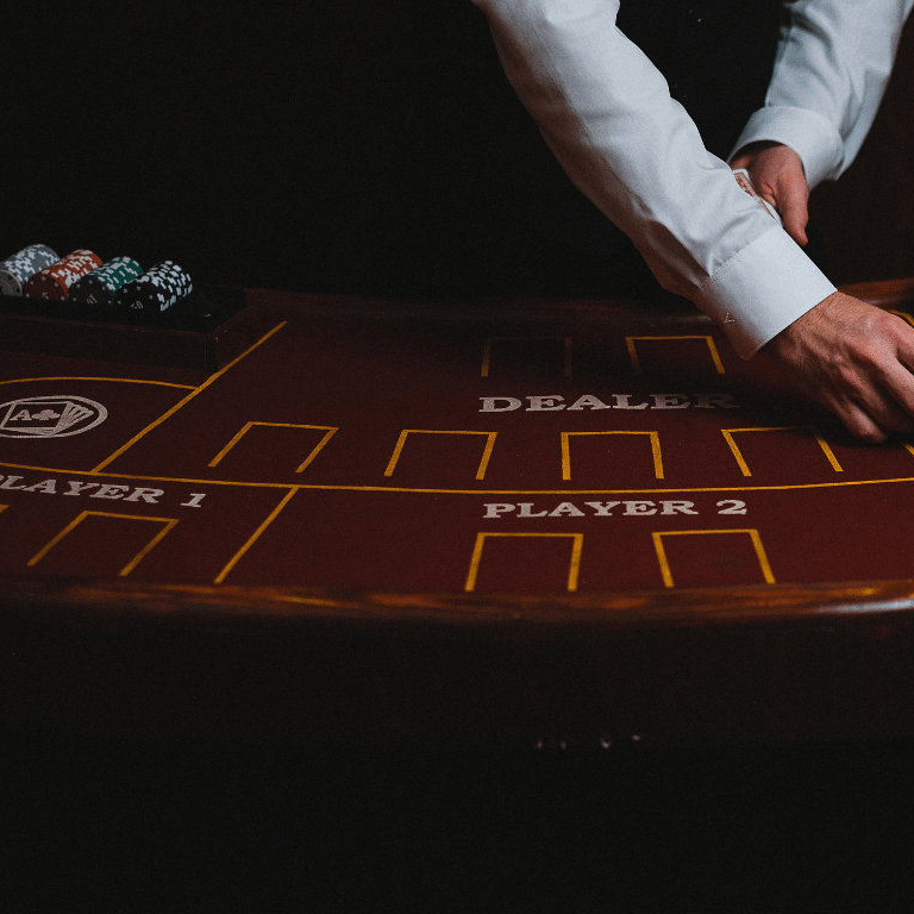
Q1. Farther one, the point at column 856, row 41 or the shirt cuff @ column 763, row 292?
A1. The point at column 856, row 41

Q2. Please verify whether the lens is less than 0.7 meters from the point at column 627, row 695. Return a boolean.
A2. False

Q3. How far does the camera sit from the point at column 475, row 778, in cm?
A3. 123.5 centimeters

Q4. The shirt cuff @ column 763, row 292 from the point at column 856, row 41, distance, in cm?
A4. 57.5 centimeters

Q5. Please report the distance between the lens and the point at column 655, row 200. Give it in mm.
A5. 1305 millimeters

